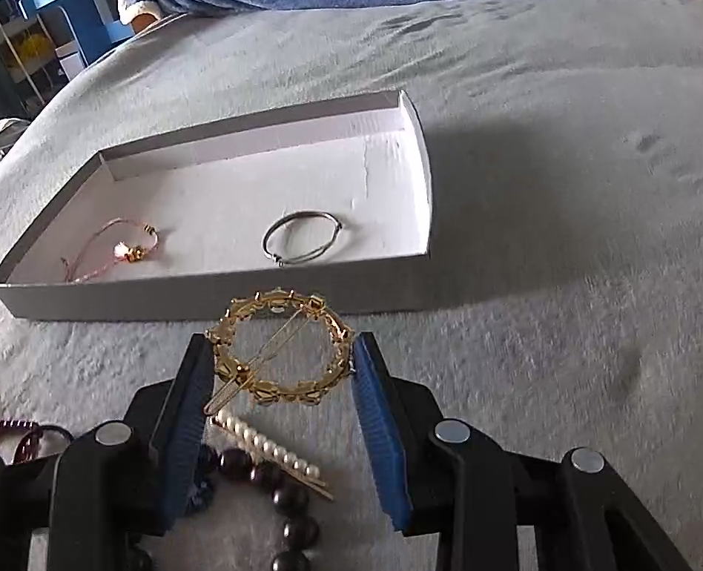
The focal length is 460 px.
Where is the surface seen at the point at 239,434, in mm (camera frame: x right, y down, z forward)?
(-47, 66, 188)

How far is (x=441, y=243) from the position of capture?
0.259 m

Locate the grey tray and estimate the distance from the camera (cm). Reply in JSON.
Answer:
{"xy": [211, 301], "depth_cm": 22.8}

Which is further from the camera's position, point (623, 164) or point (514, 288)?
point (623, 164)

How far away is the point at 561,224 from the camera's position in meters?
0.251

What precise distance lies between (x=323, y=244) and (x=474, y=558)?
22.8 cm

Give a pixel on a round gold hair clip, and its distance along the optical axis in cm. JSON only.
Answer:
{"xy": [282, 360], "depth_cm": 21.6}

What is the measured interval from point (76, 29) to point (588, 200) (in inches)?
80.45

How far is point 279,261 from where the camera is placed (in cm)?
26.6

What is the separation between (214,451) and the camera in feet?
0.595

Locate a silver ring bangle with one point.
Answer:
[304, 238]

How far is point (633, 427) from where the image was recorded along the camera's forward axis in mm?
159

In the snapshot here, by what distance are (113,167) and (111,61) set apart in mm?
480

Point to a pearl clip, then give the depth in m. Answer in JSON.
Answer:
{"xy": [274, 453], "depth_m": 0.181}

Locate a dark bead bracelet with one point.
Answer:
(237, 560)

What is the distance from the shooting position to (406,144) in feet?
1.093

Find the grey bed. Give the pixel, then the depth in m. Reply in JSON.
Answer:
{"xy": [619, 345], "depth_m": 0.188}

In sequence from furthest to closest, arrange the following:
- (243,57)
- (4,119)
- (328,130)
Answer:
1. (4,119)
2. (243,57)
3. (328,130)

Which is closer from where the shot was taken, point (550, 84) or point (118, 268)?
point (118, 268)

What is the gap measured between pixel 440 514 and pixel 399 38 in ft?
1.966

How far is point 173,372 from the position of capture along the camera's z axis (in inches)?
8.71

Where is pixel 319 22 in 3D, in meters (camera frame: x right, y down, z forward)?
(-0.043, -0.461, 0.710)

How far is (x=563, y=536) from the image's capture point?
6.3cm
